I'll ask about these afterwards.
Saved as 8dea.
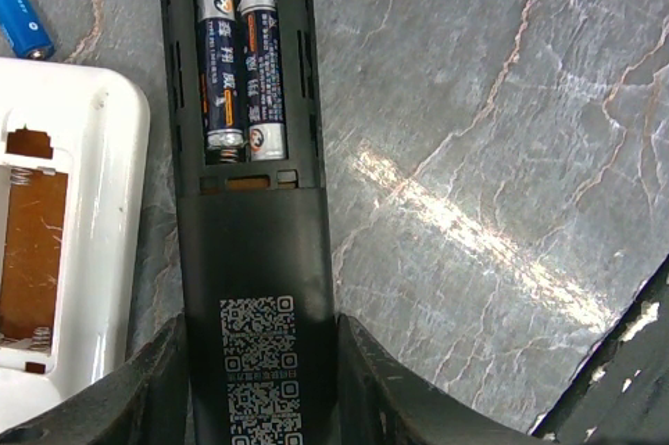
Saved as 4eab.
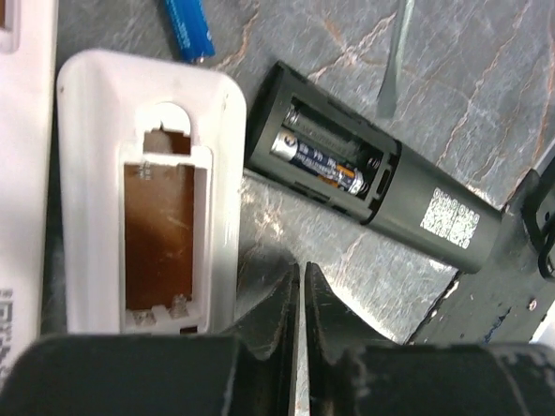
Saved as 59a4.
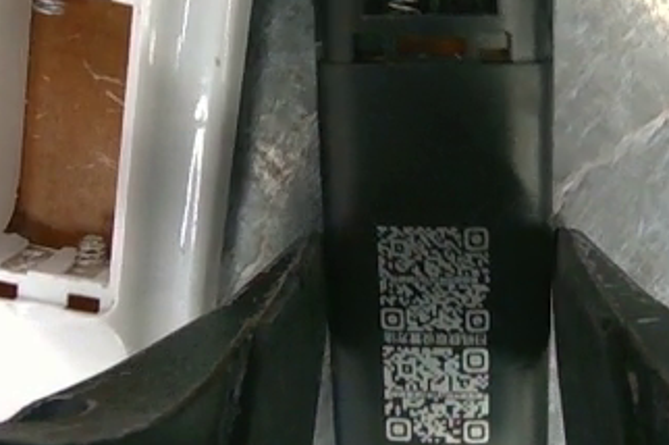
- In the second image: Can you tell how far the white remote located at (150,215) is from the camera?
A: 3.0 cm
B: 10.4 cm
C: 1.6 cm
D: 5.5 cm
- B: 10.4 cm
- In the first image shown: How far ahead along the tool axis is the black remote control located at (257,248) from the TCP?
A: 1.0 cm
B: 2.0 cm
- A: 1.0 cm
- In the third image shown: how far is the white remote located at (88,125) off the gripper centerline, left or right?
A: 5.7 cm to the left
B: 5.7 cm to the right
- A: 5.7 cm to the left
